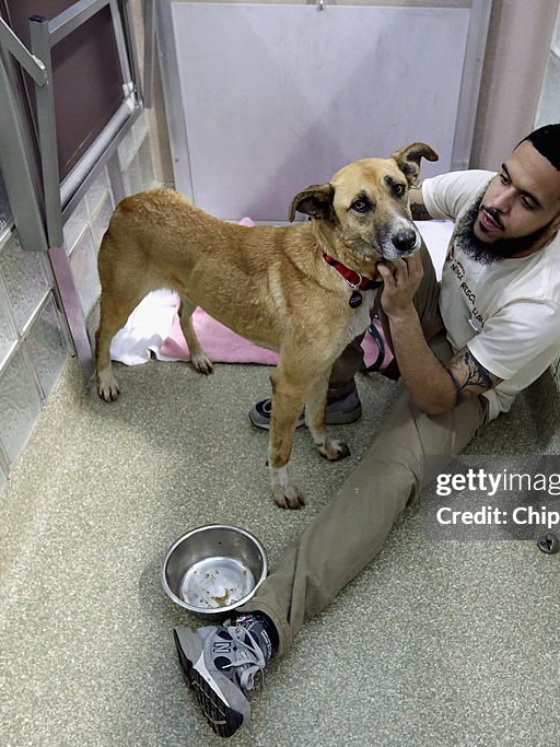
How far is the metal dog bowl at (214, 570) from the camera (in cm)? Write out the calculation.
Edges: (161, 570), (267, 570)
True size ~ 25.2 cm
Size in the image = 267 - 161 = 106 px
Focal length ~ 650 px
Distance from the camera = focal length * true size / size in the image = 650 * 25.2 / 106 = 154.5 cm
